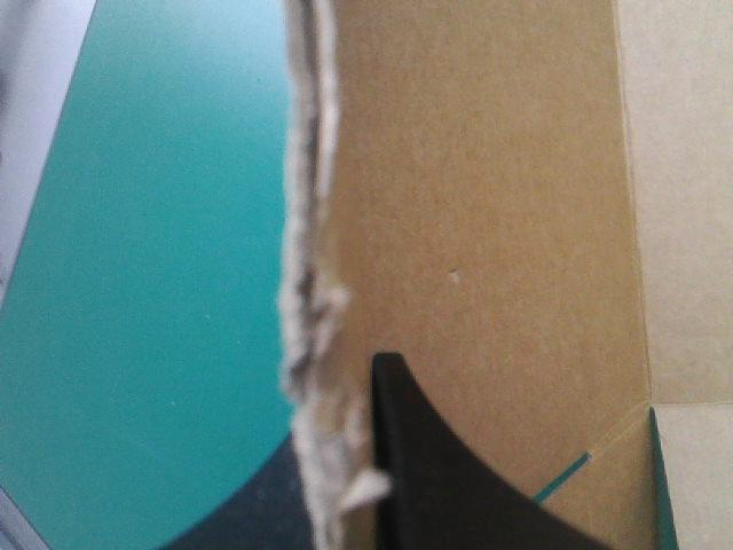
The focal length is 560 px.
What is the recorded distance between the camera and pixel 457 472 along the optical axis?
7.4 cm

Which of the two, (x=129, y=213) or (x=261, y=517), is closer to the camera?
(x=261, y=517)

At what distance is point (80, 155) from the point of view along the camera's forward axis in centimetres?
48.7

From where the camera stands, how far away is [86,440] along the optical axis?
499 millimetres

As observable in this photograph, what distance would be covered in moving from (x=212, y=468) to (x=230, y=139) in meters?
0.246

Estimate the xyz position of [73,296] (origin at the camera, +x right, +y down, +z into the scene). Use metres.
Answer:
(-0.252, 0.043, 0.500)

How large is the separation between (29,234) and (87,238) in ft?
0.276

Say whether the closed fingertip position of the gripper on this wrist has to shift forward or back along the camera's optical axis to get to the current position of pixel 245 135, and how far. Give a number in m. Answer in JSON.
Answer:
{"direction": "forward", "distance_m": 0.278}

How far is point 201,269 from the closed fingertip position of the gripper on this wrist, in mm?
329

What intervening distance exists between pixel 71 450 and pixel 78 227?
0.654 feet

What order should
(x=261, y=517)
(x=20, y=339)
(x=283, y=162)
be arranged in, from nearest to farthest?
1. (x=261, y=517)
2. (x=283, y=162)
3. (x=20, y=339)

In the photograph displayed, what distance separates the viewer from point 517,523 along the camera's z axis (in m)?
0.062

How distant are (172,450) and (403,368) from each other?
40.0 centimetres

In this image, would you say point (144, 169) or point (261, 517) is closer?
point (261, 517)

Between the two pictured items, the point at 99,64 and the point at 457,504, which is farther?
the point at 99,64

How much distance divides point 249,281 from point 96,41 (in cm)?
24.8

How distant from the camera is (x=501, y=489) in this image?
0.230 feet

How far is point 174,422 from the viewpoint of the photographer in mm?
447

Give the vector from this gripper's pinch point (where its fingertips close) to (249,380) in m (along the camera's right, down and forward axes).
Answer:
(-0.083, 0.065, 0.289)

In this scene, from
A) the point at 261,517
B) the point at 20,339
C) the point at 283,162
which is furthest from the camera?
the point at 20,339

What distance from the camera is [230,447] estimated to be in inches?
16.54

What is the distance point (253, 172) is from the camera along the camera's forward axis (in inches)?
15.61

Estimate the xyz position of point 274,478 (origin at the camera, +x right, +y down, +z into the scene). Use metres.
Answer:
(-0.011, 0.030, 0.074)

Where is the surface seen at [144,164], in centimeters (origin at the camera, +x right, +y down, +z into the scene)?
(-17.1, -6.5, 44.8)

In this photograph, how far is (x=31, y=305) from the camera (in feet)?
1.739

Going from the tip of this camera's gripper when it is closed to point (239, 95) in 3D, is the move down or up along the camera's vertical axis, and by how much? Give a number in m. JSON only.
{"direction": "up", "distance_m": 0.138}

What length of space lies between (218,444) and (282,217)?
180 millimetres
